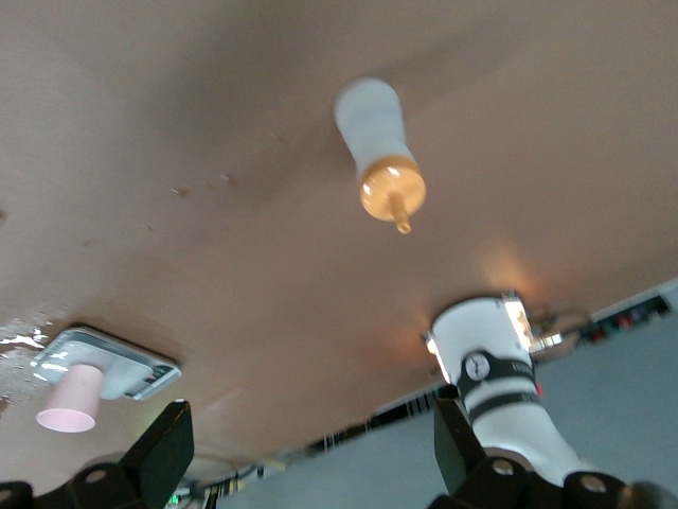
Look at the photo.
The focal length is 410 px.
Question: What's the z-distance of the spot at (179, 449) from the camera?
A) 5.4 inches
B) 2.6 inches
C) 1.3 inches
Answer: A)

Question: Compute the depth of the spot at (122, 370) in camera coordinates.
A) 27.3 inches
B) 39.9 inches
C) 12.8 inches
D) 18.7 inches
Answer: A)

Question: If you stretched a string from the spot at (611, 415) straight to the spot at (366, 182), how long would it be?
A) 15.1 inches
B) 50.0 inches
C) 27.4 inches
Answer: B)

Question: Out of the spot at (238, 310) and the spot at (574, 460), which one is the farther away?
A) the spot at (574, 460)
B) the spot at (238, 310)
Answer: B)

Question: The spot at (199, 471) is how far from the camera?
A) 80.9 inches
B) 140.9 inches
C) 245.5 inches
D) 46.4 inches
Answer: D)

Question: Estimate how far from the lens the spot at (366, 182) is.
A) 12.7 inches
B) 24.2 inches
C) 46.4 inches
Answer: A)

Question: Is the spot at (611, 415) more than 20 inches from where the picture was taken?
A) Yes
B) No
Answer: A)

